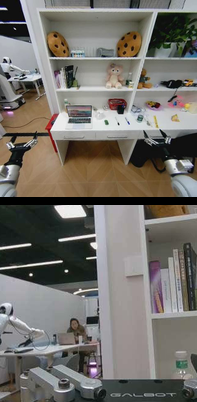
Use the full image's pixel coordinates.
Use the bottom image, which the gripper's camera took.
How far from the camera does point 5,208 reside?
4.870 metres

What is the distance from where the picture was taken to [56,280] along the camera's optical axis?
710.2cm

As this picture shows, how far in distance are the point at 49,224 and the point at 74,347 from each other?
12.621 feet

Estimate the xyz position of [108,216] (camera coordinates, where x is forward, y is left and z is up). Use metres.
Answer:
(1.166, -0.048, 0.426)

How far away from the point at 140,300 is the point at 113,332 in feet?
0.647

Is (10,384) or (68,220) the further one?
(68,220)

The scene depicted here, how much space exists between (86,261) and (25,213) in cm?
191.6

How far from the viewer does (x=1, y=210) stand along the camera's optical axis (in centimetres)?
490.7

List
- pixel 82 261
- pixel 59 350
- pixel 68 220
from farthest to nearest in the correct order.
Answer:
pixel 82 261, pixel 68 220, pixel 59 350

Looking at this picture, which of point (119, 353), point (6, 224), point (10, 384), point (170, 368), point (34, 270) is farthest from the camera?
point (34, 270)

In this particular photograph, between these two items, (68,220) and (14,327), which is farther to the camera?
(68,220)

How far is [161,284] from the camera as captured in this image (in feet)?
2.903

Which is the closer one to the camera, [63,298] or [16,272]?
[63,298]

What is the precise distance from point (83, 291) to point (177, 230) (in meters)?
5.827

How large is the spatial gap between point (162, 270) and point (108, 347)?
449 millimetres

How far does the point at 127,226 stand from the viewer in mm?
1135

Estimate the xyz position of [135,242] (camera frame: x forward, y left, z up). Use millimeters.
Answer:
(1118, -175, 289)

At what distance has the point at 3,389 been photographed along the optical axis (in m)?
4.185

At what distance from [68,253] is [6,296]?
2334 mm

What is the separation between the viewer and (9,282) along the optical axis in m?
4.968

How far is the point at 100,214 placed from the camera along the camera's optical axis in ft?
3.836

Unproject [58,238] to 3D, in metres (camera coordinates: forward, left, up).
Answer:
(6.506, 1.067, 1.760)

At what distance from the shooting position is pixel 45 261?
271.82 inches
